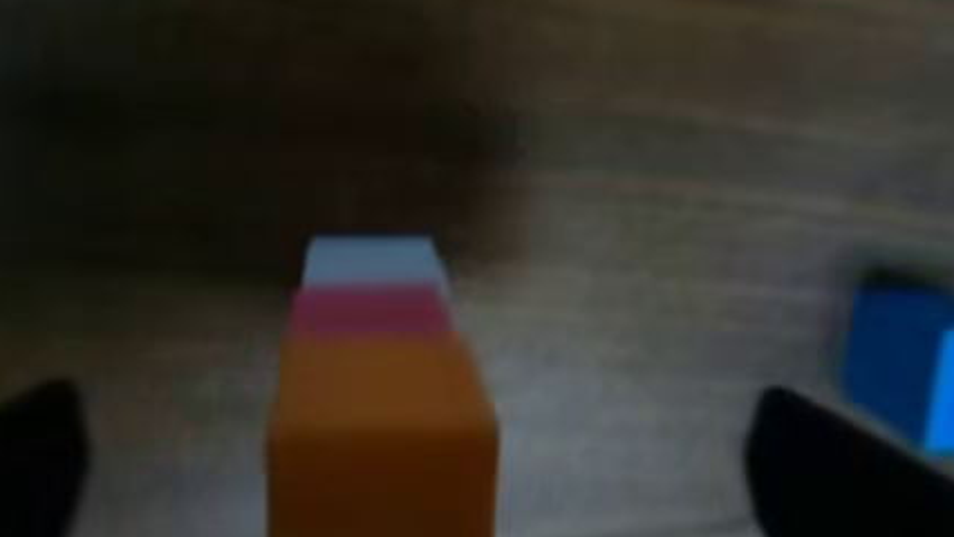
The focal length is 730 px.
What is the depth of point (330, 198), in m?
0.153
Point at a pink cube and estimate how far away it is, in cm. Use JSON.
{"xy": [372, 309], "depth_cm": 11.4}
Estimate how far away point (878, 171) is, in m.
0.164
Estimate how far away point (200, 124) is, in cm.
14.9
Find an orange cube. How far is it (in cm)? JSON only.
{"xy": [381, 439], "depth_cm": 7.9}
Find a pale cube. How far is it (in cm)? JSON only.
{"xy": [372, 262], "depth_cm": 13.9}
